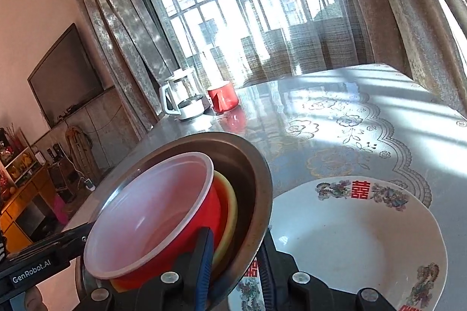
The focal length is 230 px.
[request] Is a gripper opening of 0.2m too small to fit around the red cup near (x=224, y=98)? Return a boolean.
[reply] false
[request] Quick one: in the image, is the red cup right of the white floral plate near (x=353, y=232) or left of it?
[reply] left
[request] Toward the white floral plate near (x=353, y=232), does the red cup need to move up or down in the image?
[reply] down
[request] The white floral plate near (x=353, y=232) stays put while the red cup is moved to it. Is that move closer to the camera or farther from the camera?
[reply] closer
